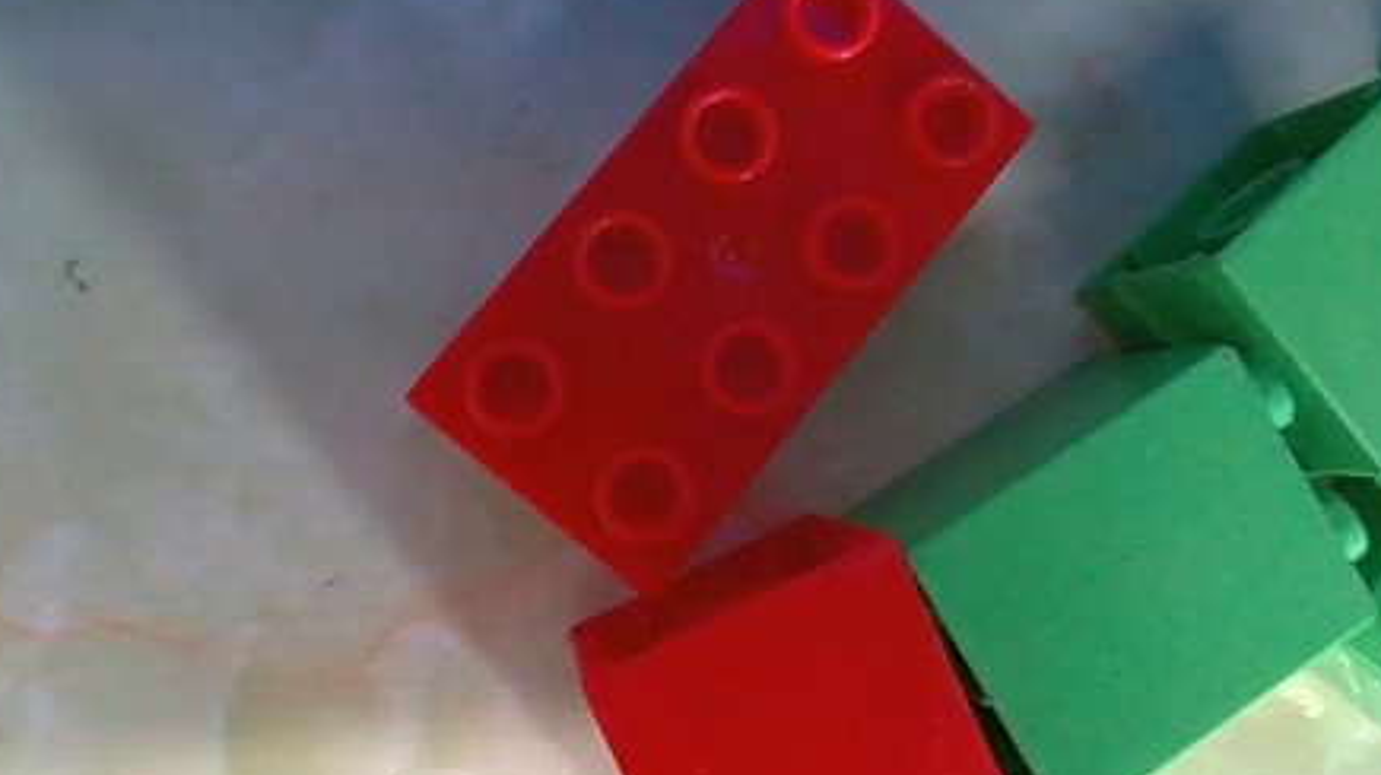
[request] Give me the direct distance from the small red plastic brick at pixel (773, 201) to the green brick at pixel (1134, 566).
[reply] about 5.0 centimeters
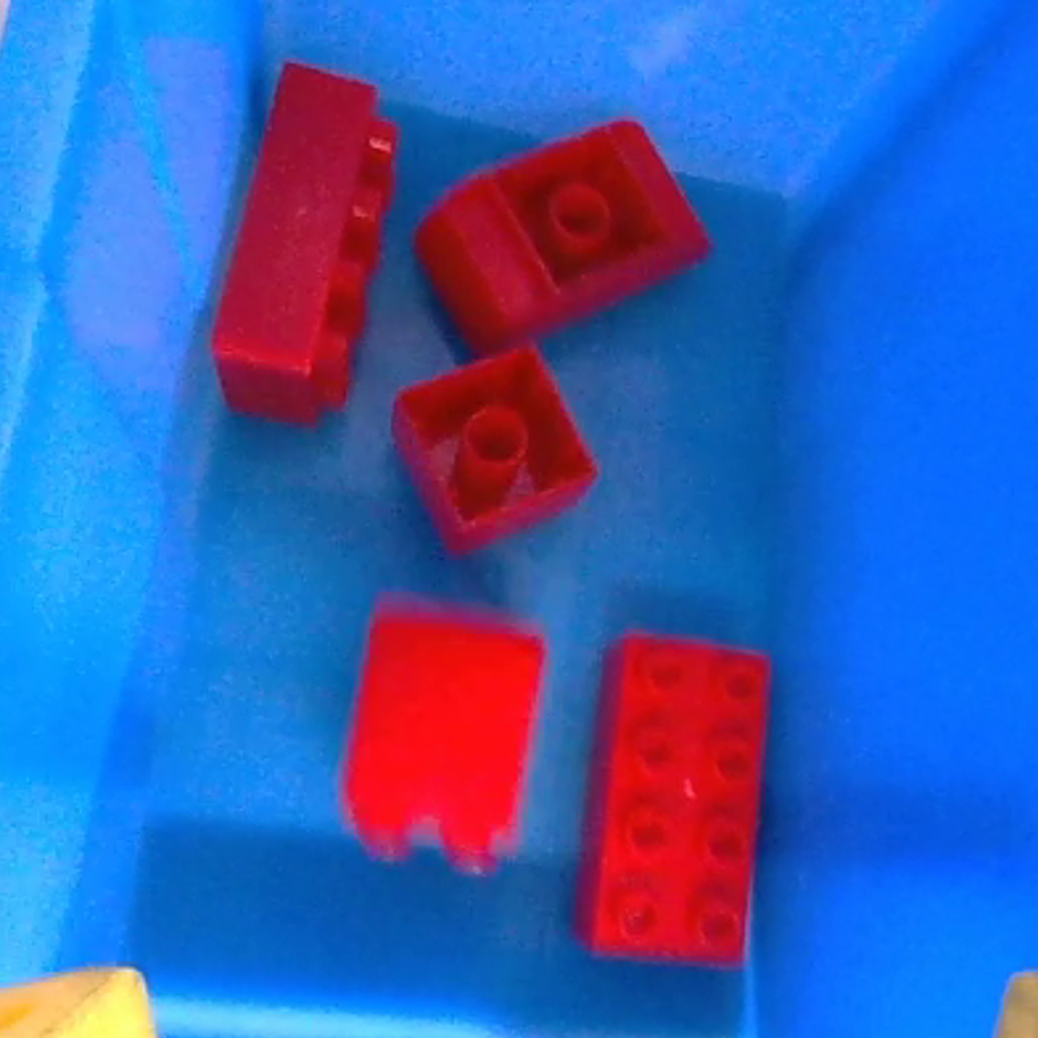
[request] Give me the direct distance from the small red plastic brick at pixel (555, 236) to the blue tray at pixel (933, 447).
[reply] about 9.3 centimeters
